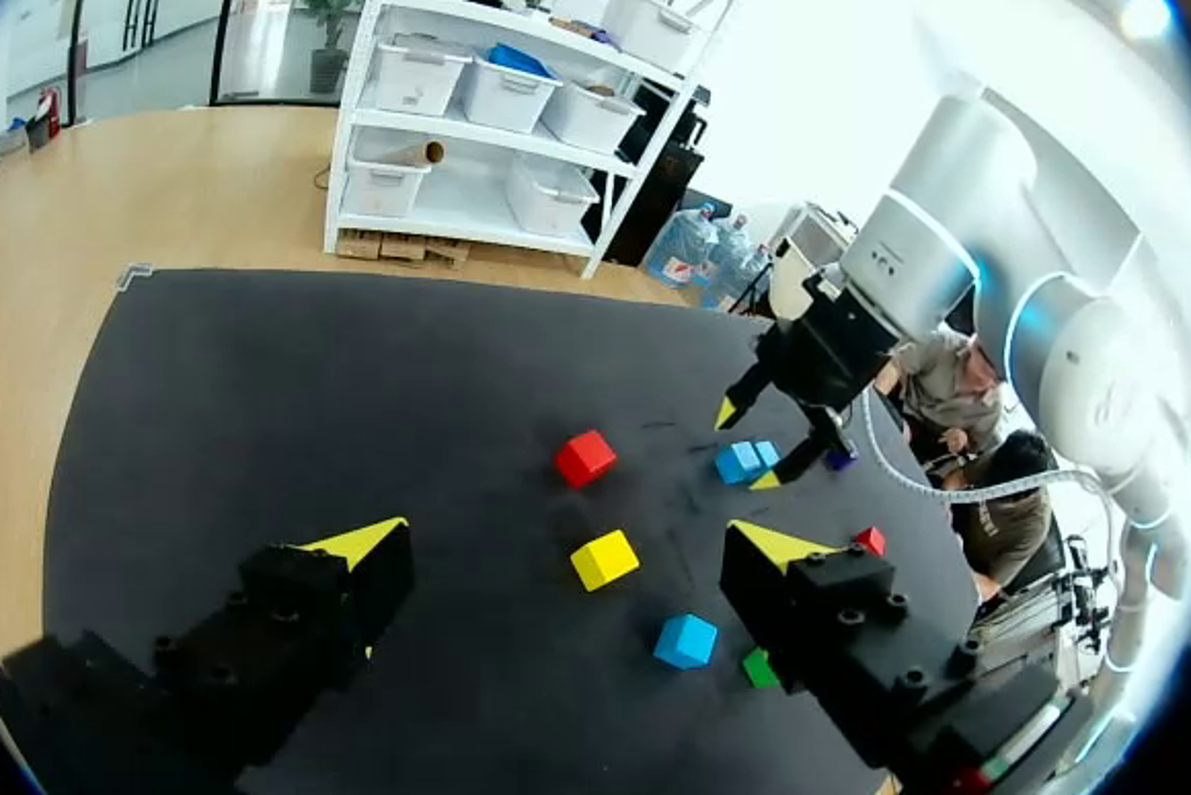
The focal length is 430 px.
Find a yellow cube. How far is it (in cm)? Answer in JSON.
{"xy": [602, 559], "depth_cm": 26.6}
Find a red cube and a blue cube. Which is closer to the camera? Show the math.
Red cube: at (584, 457), depth ≈ 31.7 cm
Blue cube: at (684, 646), depth ≈ 24.0 cm
Compare the depths: 24.0 < 31.7
Closer to the camera: blue cube
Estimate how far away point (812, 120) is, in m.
2.04
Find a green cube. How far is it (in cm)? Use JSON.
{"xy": [754, 658], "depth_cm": 26.6}
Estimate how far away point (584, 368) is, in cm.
42.7
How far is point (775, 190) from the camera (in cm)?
239.5
